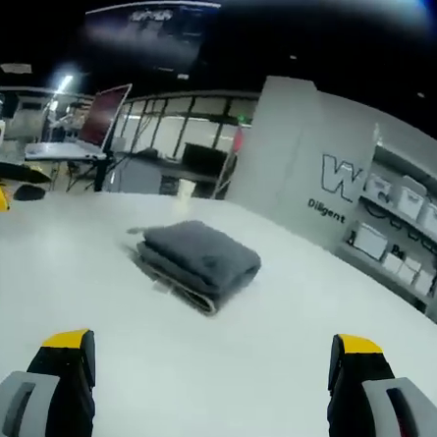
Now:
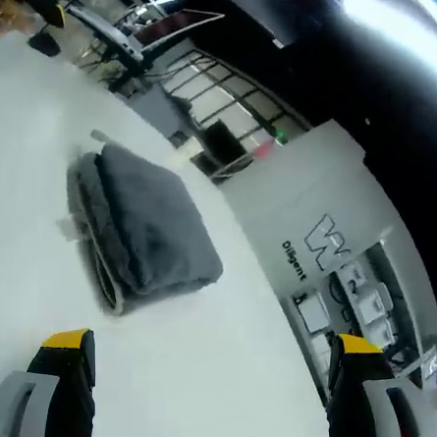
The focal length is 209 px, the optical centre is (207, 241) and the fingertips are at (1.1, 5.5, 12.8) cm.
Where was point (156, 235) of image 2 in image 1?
[208, 259]
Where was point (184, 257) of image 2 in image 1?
[231, 261]
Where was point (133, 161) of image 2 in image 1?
[167, 231]
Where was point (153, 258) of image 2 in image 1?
[215, 271]
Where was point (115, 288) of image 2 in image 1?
[205, 298]
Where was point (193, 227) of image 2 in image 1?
[225, 242]
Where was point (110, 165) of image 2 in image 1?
[157, 242]
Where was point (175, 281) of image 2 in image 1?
[234, 277]
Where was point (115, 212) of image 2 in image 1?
[180, 263]
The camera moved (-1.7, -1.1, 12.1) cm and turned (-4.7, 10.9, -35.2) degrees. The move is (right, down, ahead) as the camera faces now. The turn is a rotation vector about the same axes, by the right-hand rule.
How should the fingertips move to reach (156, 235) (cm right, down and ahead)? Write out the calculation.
Same point in image 1: (208, 259)
Lens distortion: small
Without the rotation = (208, 259) rotated by (4.7, -10.9, 35.2) degrees = (165, 228)
Shift in x = 165 - 156 = 9 px, too small to triangulate
Depth by eye ≈ 17.9 cm
Right of the camera = (x - centre x) · depth / focal length = (156 - 207) · 17.9 / 209 = -4.4 cm
Down from the camera = (y - centre y) · depth / focal length = (235 - 241) · 17.9 / 209 = -0.5 cm
From the fingertips = (right, down, depth) - fingertips = (-4.4, -0.5, 17.9) - (1.1, 5.5, 12.8) = (-5.5, -6.0, 5.1) cm
Between the fingers? no
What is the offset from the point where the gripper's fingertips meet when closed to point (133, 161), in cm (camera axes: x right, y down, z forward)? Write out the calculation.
Same point in image 1: (167, 231)
Lens distortion: too large to triangulate
Depth by eye ≈ 21.7 cm
Right of the camera ≈ -8.5 cm
Down from the camera ≈ -9.2 cm
From the fingertips = (right, down, depth) - fingertips = (-8.5, -9.2, 21.7) - (1.1, 5.5, 12.8) = (-9.6, -14.7, 8.9) cm
Between the fingers? no
